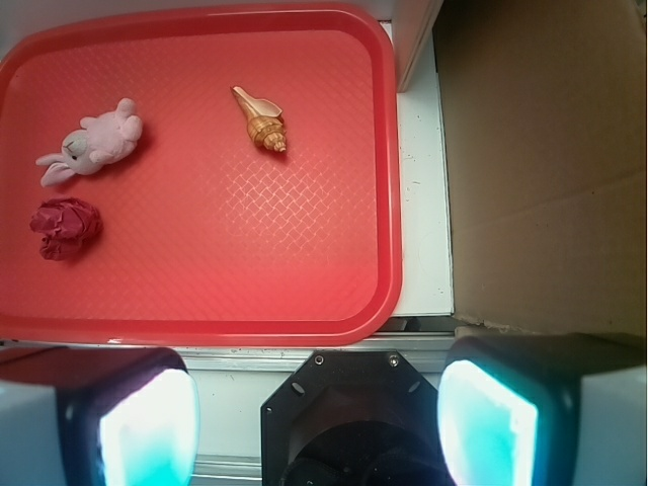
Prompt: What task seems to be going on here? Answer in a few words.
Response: Probably picking up small objects

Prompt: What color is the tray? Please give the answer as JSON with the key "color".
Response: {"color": "red"}

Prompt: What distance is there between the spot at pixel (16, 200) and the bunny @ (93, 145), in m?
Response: 0.116 metres

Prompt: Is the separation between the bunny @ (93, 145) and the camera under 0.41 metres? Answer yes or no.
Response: Yes

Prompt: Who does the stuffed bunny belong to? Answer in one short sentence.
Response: I can't tell from the photo who owns it.

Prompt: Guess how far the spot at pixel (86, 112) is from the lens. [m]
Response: 0.307 metres

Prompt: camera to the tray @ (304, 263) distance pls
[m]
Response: 0.290 metres

